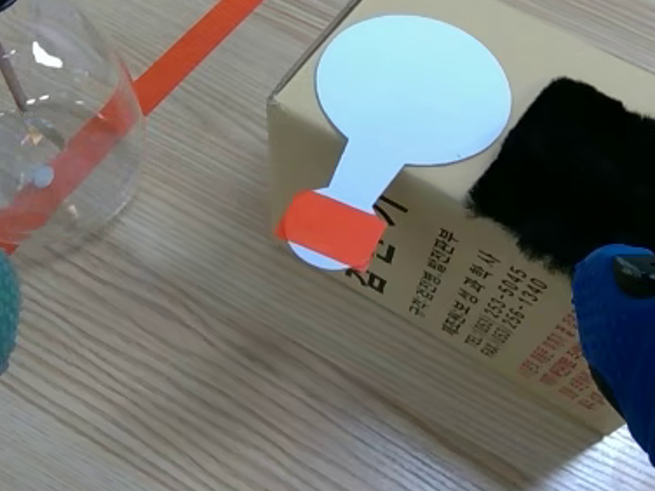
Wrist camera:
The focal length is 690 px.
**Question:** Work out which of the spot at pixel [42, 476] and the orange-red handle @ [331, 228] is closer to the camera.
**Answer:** The orange-red handle @ [331, 228].

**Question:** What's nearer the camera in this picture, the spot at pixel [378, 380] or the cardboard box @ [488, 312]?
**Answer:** The cardboard box @ [488, 312].

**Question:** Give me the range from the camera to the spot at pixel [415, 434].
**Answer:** 294 mm.

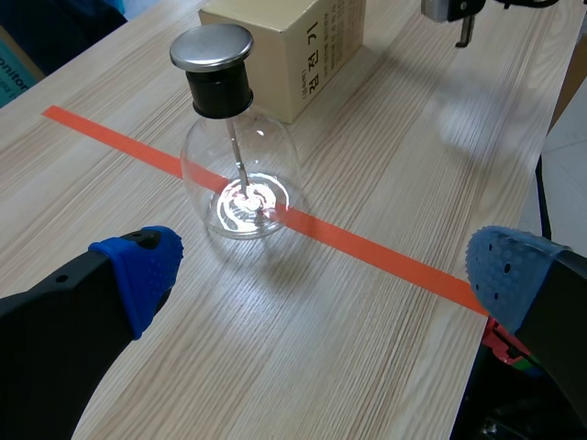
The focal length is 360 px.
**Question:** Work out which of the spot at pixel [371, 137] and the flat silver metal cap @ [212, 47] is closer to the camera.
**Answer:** The flat silver metal cap @ [212, 47].

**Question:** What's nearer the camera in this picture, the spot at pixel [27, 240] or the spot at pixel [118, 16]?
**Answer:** The spot at pixel [27, 240].

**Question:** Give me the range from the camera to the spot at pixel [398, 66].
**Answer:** 430 mm.

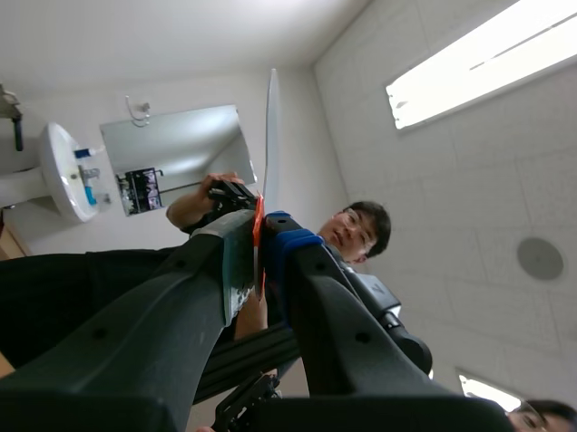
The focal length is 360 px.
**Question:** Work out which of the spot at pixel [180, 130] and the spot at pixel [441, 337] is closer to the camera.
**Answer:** The spot at pixel [441, 337].

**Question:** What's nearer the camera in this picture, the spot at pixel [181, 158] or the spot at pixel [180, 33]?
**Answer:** The spot at pixel [180, 33].

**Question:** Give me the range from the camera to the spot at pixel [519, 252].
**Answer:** 1497 mm.

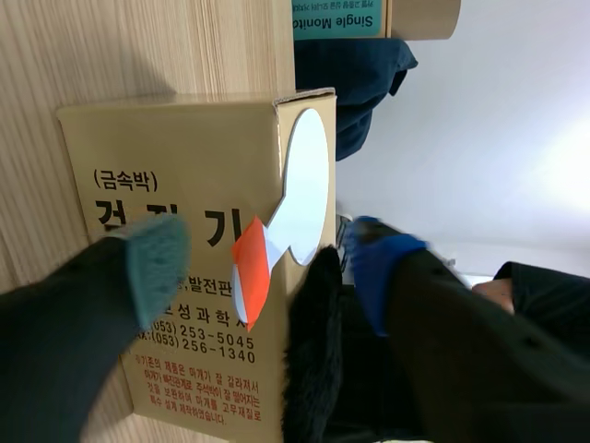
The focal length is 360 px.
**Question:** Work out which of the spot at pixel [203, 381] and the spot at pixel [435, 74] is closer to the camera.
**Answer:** The spot at pixel [203, 381].

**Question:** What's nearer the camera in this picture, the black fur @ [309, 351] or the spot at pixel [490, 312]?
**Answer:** The spot at pixel [490, 312].

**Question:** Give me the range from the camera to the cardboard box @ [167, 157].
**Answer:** 140 mm.

